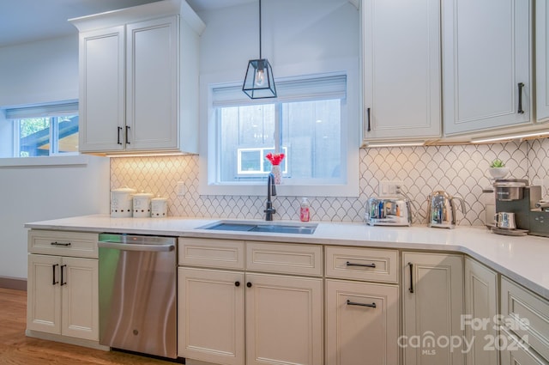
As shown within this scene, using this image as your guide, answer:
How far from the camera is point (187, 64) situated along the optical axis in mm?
2275

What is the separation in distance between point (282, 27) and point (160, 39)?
100 centimetres

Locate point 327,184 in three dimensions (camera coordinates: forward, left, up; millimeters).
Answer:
(2279, -446, -14)

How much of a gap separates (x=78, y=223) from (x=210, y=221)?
100 centimetres

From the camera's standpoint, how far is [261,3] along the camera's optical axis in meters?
2.33

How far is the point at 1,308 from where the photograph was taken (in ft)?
8.46

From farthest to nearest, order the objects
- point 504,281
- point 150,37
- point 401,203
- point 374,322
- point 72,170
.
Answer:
point 72,170 > point 150,37 > point 401,203 > point 374,322 > point 504,281

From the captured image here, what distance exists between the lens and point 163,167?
8.41 ft

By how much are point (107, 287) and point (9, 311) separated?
5.03ft

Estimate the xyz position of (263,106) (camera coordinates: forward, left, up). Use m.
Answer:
(2.46, 0.10, 0.70)

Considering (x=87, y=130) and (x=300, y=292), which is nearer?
(x=300, y=292)

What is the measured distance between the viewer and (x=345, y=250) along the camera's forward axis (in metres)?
1.52

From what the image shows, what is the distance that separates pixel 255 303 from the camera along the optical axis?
165 centimetres

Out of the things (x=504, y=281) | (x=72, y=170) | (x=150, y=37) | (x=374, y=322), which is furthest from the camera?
(x=72, y=170)

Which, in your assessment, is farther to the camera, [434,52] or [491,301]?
[434,52]

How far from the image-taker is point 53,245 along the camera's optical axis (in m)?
2.04

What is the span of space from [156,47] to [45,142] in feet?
6.46

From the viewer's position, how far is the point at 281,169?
2.41 m

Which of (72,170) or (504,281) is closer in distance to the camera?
(504,281)

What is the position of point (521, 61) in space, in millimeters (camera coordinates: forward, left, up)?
(1301, -1194, 583)

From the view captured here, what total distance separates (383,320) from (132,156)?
2511 mm

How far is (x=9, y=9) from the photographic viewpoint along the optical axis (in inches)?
94.5

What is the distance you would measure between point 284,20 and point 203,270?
6.82ft
